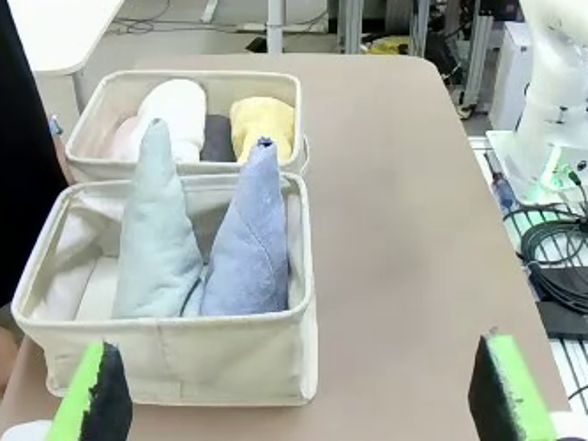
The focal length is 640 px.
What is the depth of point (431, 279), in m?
0.757
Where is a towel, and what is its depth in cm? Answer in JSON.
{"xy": [256, 117], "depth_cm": 85.9}
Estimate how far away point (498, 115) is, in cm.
256.8
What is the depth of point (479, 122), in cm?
279.5
